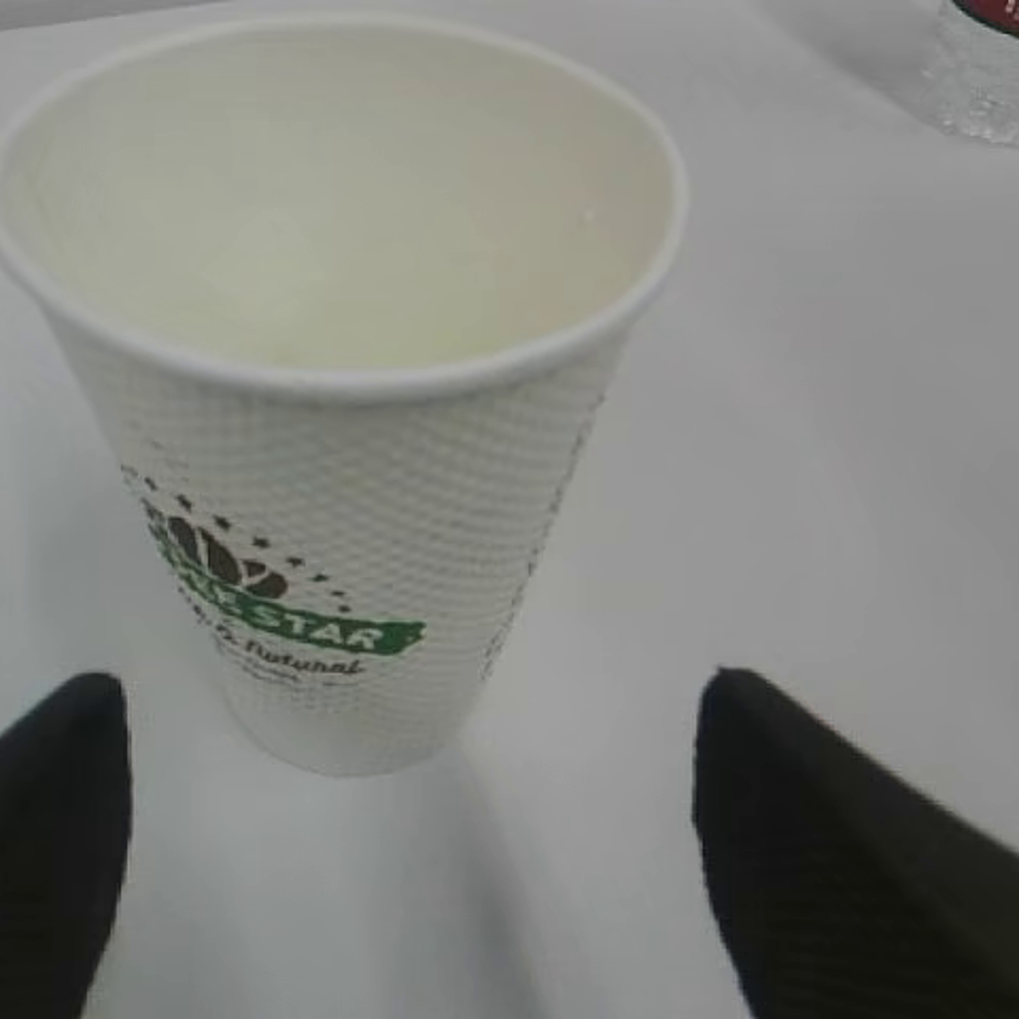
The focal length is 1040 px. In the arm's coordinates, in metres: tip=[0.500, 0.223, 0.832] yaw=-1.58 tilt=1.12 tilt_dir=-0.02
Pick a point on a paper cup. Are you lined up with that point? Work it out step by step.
Paper cup: pixel (344, 402)
Where the gripper would land if lowered straight down: (397, 986)
Gap right in the picture ≈ -0.008 m
Gap up in the picture ≈ 0.022 m
Picture right, in the arm's axes = (cos(yaw), sin(yaw)) = (cos(-1.58), sin(-1.58)) = (-0.009, -1.000)
Picture up, in the arm's axes = (-sin(yaw), cos(yaw)) = (1.000, -0.009)
Move = gap right * picture right + gap up * picture up = -0.008 * (-0.009, -1.000) + 0.022 * (1.000, -0.009) = (0.022, 0.008) m
Target = tip + move = (0.500, 0.223) + (0.022, 0.008) = (0.522, 0.231) m
Distance to move = sqrt(0.022^2 + 0.008^2) = 0.023 m
Lined up (within 0.02 m)? 0.023 >= 0.02, so no
